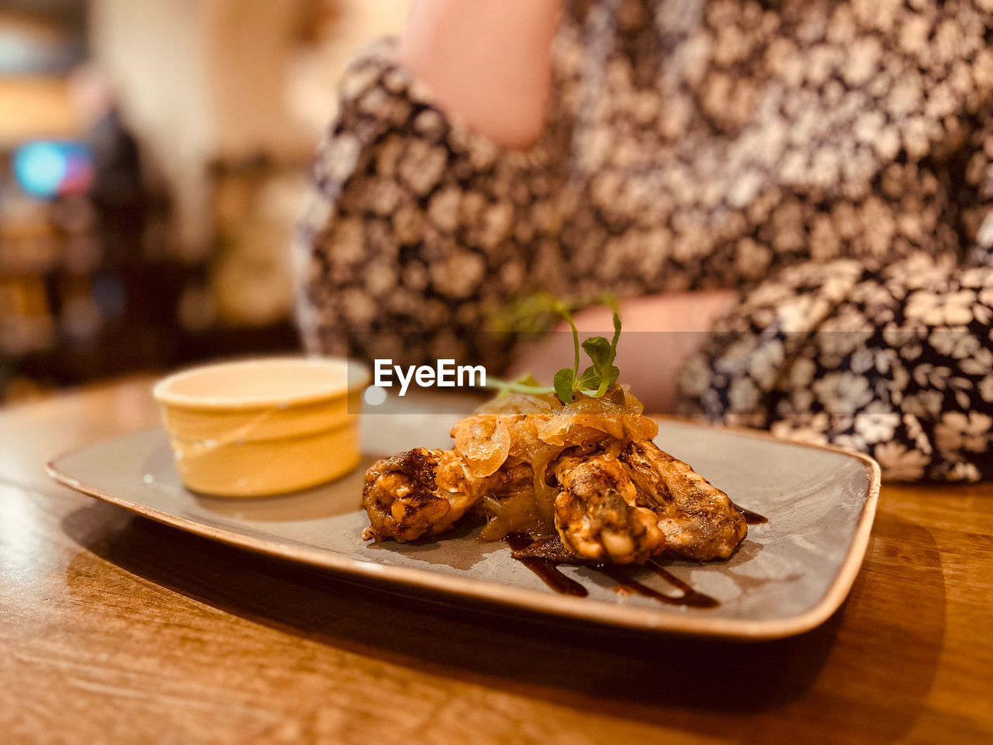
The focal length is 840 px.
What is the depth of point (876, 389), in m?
0.346
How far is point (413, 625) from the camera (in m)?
0.234
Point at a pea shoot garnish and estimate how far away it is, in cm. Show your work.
Location: (571, 375)
Edge pixels: (535, 394), (616, 299)
Apparent span = sqrt((616 - 535)^2 + (394 - 299)^2) = 125 px
True span ≈ 4.0 cm
Distance from the camera = focal length * true span / apparent span = 840 * 4.0 / 125 = 26.9 cm
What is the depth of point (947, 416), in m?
0.329
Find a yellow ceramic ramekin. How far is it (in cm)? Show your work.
Location: (264, 424)
Edge pixels: (169, 432), (355, 414)
Apparent span = sqrt((355 - 169)^2 + (432 - 414)^2) = 187 px
True span ≈ 7.2 cm
Distance from the camera = focal length * true span / apparent span = 840 * 7.2 / 187 = 32.3 cm
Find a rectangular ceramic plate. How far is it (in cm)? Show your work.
Location: (472, 570)
Edge pixels: (49, 468), (865, 545)
Apparent span = sqrt((865 - 49)^2 + (545 - 468)^2) = 820 px
True span ≈ 25.8 cm
Distance from the camera = focal length * true span / apparent span = 840 * 25.8 / 820 = 26.4 cm
